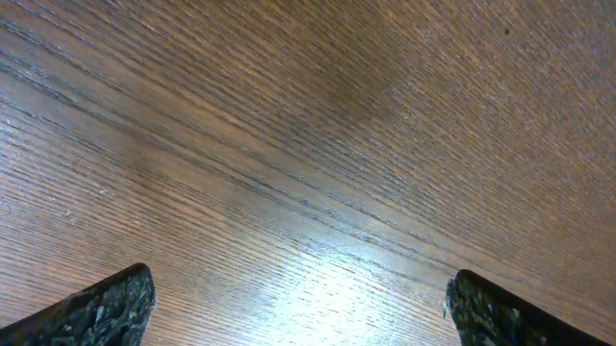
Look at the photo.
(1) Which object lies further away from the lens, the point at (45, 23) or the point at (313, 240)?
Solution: the point at (313, 240)
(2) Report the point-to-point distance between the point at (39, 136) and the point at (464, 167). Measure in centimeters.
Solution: 15.9 centimeters
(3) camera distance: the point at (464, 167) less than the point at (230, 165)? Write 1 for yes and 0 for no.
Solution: 0
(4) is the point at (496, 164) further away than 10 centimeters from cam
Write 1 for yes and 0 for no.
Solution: 1
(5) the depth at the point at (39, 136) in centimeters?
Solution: 9.9 centimeters
